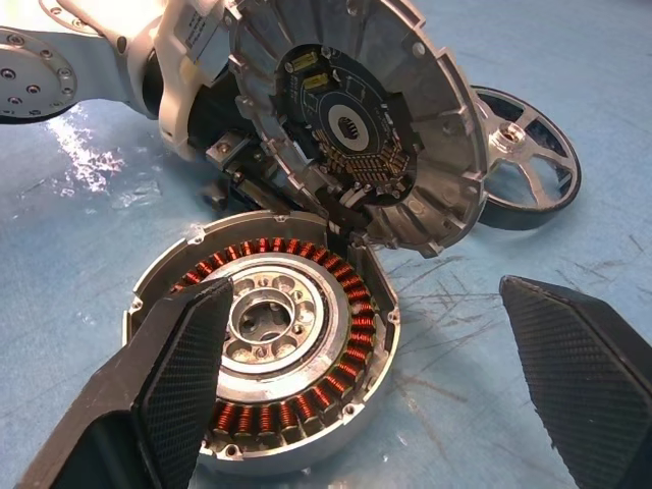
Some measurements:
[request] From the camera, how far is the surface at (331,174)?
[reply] 5.8 in
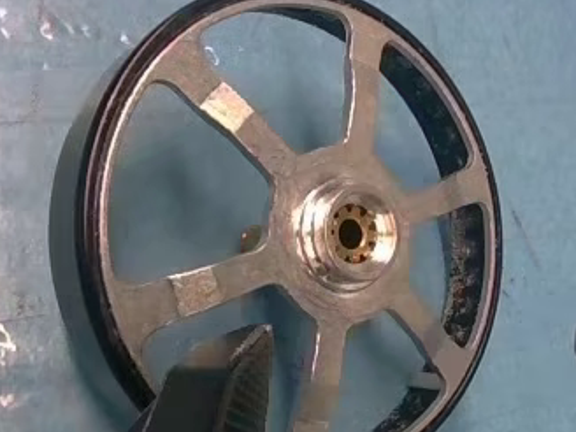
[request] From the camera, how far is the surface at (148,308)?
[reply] 4.2 in
